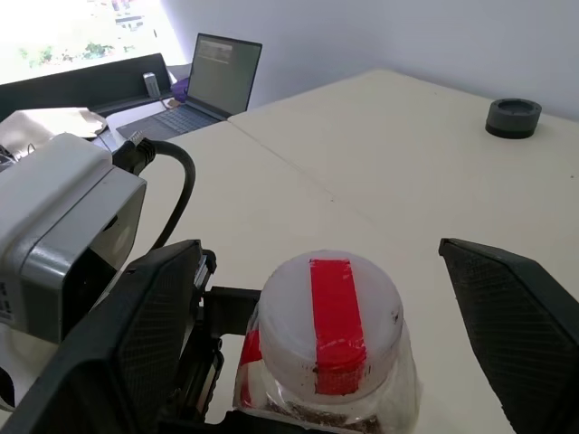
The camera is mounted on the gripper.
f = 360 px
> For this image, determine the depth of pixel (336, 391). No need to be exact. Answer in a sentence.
In this image, the depth of pixel (336, 391) is roughly 8 cm.
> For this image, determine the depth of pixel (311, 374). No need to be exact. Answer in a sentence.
In this image, the depth of pixel (311, 374) is roughly 8 cm.
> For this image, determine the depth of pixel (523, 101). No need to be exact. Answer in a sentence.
In this image, the depth of pixel (523, 101) is roughly 54 cm.
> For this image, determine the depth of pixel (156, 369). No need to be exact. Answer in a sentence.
In this image, the depth of pixel (156, 369) is roughly 7 cm.
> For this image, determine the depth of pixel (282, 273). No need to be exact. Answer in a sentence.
In this image, the depth of pixel (282, 273) is roughly 9 cm.
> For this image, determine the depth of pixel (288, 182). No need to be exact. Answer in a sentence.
In this image, the depth of pixel (288, 182) is roughly 48 cm.
